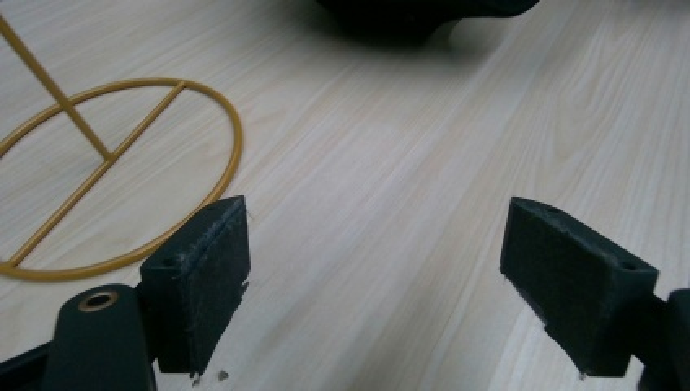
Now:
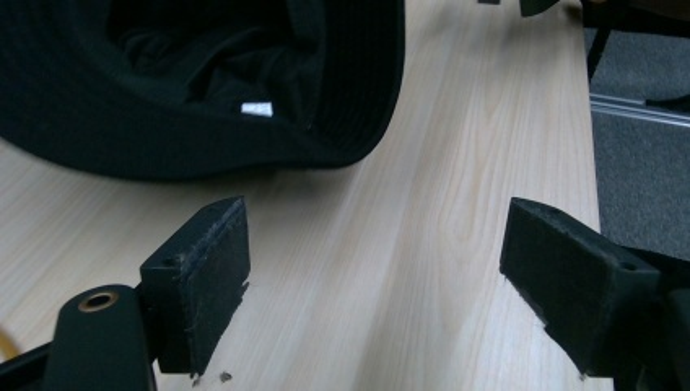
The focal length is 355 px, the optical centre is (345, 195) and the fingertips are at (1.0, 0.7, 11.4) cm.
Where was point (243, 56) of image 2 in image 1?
out of view
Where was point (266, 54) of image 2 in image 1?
out of view
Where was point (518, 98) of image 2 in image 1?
[647, 29]
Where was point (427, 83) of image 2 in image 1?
[563, 3]
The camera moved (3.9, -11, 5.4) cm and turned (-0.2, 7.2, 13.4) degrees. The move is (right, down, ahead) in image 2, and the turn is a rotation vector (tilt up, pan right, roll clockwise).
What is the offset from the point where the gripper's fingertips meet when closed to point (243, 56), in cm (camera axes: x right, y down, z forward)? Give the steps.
Match in image 1: out of view, so can't triangulate
Estimated depth ~ 29.1 cm
Right of the camera = (x - centre x) * depth / focal length = (243 - 345) * 29.1 / 355 = -8.4 cm
Down from the camera = (y - centre y) * depth / focal length = (56 - 195) * 29.1 / 355 = -11.4 cm
Offset = (right, down, depth) - fingertips = (-8.4, -11.4, 29.1) - (1.0, 0.7, 11.4) = (-9.4, -12.1, 17.7) cm
Between the fingers? no
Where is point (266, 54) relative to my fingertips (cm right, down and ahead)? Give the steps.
Match in image 1: out of view, so can't triangulate
Estimated depth ~ 28.7 cm
Right of the camera = (x - centre x) * depth / focal length = (266 - 345) * 28.7 / 355 = -6.4 cm
Down from the camera = (y - centre y) * depth / focal length = (54 - 195) * 28.7 / 355 = -11.4 cm
Offset = (right, down, depth) - fingertips = (-6.4, -11.4, 28.7) - (1.0, 0.7, 11.4) = (-7.4, -12.1, 17.3) cm
Between the fingers? no
